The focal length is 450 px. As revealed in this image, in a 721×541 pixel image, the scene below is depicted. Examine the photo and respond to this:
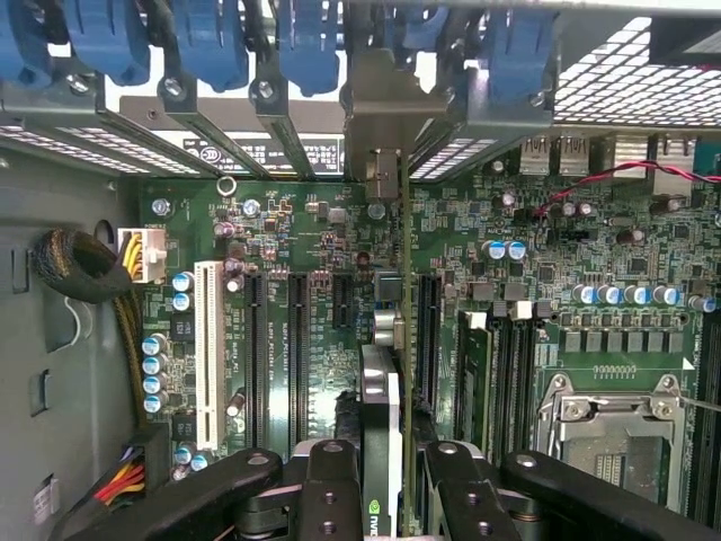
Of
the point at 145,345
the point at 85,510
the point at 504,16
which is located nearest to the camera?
the point at 504,16

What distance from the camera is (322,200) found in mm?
208

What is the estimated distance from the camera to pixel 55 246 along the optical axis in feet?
0.477

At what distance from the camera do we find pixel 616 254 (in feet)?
0.706

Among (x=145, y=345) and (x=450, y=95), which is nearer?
(x=450, y=95)

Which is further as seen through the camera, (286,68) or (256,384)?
(256,384)

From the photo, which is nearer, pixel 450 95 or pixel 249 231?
pixel 450 95

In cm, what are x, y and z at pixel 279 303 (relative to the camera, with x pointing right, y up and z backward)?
(-3.8, -1.3, -21.1)

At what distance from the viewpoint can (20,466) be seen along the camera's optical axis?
0.143 m

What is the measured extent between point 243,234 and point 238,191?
2.1 cm

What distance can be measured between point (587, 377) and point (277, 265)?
16.2 centimetres

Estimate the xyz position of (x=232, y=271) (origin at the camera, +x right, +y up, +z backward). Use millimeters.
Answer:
(-58, 2, -202)

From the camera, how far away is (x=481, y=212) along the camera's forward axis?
21.1cm

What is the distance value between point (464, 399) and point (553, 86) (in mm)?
152

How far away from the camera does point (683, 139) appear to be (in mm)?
182

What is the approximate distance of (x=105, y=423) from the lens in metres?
0.191

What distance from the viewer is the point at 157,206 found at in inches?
8.06

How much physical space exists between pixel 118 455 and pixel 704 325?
0.289 meters

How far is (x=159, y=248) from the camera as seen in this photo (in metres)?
0.198

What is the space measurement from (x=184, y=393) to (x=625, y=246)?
0.226 metres

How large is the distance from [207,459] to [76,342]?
83 millimetres

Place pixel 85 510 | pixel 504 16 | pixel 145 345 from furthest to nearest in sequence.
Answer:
pixel 145 345 > pixel 85 510 > pixel 504 16

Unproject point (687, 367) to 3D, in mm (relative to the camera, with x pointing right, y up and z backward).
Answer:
(165, -46, -221)
